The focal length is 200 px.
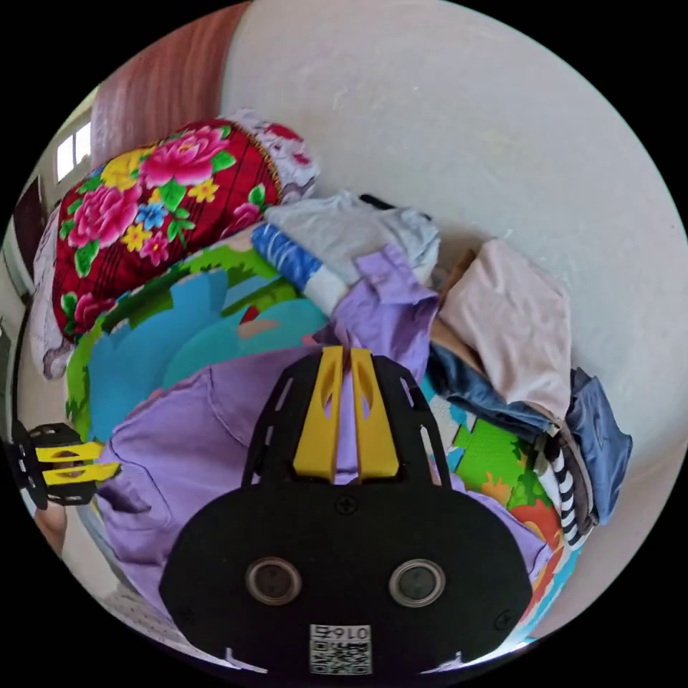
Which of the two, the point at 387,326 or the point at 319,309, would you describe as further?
the point at 319,309

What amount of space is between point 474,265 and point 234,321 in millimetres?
532

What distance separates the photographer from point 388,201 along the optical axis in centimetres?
57.5

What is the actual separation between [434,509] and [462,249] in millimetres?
698

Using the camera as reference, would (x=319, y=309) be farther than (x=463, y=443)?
Yes

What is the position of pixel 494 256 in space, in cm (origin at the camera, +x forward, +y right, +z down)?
(37.8, 35.8, -22.5)

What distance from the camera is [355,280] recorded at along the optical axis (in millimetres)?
361

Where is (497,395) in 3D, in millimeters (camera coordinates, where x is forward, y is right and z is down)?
(279, 257, 77)

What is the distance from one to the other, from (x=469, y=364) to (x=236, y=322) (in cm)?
44.3

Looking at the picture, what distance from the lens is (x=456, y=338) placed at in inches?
12.54

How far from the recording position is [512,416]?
0.935 feet

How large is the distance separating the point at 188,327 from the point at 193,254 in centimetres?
26.9

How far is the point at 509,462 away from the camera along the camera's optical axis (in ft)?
1.013

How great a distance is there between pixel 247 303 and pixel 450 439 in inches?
19.36

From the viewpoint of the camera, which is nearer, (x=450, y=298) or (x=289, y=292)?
(x=450, y=298)

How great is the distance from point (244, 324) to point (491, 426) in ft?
1.840

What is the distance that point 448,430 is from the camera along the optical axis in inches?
13.17

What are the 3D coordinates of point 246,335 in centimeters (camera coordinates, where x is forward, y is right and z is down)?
(36.0, -19.1, -2.7)

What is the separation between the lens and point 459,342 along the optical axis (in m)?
0.316

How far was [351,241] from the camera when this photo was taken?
0.398m

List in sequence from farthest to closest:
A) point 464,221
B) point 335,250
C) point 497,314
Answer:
point 464,221
point 335,250
point 497,314

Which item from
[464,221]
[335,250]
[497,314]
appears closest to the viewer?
[497,314]

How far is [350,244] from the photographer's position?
0.394 m
